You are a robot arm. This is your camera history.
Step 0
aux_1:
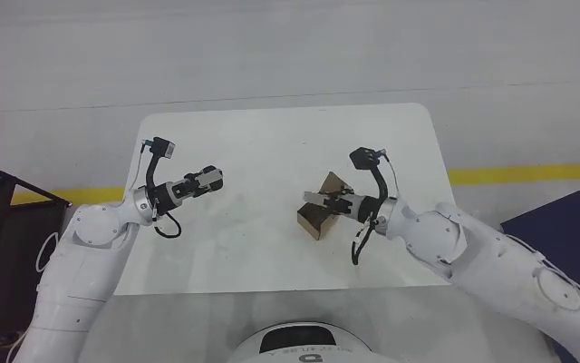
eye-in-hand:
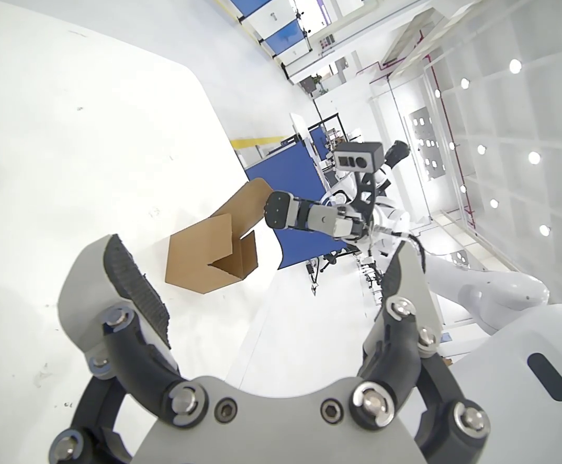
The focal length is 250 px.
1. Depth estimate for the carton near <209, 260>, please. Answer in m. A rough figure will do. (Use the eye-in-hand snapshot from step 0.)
0.3 m
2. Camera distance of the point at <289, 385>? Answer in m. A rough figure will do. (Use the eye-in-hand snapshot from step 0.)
1.9 m
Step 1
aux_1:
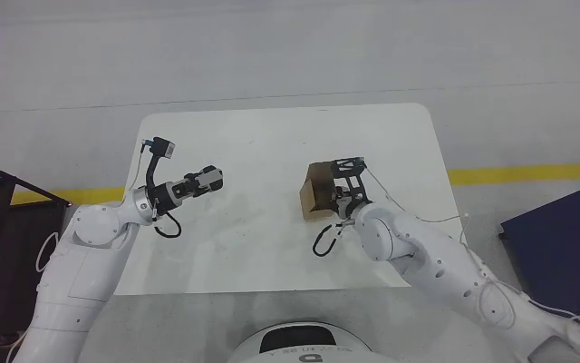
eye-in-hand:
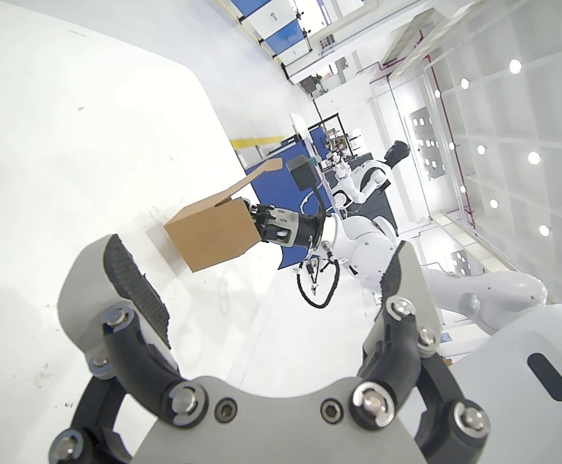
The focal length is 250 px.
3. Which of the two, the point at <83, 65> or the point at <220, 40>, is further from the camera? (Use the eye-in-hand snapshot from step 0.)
the point at <220, 40>
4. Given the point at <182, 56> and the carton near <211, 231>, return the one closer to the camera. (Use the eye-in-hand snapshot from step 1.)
the carton near <211, 231>
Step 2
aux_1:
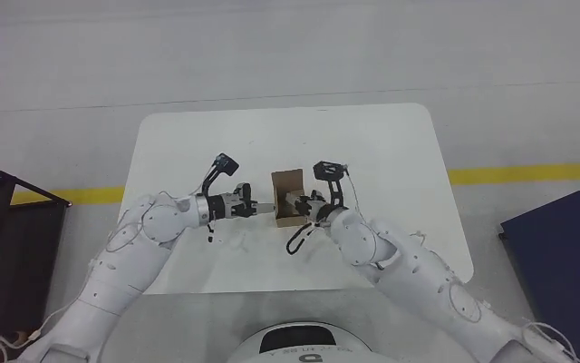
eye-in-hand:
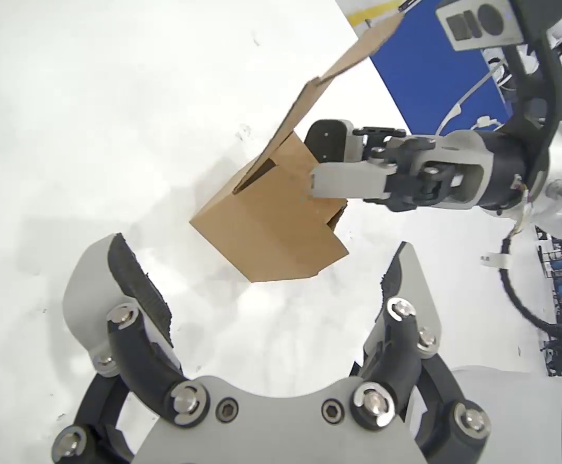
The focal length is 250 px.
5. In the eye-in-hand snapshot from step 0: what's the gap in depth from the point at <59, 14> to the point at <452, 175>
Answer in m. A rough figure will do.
5.1 m
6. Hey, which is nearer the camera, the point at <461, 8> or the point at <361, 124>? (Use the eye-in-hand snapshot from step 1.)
the point at <461, 8>
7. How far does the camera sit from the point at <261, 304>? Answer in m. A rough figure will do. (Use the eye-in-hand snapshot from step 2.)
0.2 m
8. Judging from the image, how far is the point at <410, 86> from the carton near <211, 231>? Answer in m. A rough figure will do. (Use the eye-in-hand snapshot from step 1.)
7.7 m
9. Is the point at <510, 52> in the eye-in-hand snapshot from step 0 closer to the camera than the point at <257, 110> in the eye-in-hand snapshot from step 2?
no
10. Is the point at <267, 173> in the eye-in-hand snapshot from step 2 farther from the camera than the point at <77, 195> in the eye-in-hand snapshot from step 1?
no
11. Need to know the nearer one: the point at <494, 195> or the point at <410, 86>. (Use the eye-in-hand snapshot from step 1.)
the point at <494, 195>
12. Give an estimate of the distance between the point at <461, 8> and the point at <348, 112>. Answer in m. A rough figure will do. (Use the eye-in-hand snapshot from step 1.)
3.1 m
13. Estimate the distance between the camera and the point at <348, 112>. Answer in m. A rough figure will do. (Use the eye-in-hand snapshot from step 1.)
6.6 m
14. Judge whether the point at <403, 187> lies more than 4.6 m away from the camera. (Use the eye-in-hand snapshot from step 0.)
yes
